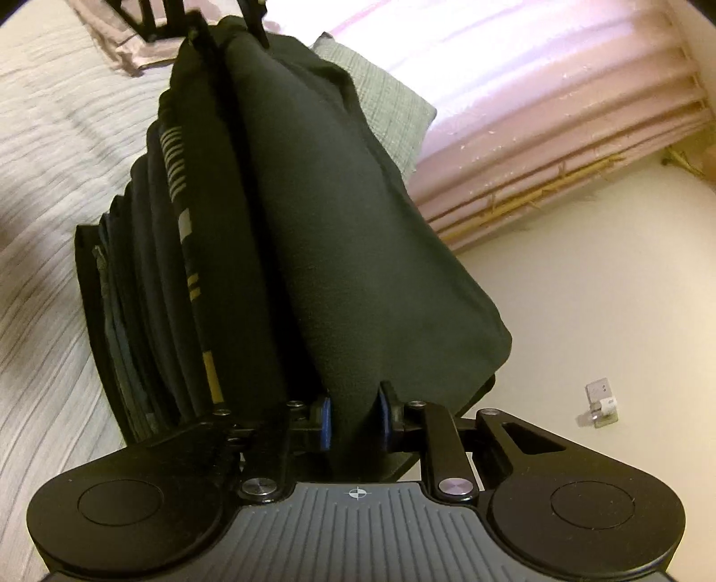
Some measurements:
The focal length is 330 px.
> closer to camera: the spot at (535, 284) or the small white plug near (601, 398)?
small white plug near (601, 398)
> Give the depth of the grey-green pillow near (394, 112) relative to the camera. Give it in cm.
74.5
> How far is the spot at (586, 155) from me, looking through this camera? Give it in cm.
130.4
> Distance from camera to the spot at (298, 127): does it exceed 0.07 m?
yep
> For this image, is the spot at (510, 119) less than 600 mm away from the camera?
nope
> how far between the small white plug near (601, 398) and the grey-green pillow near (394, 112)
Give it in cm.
116.8
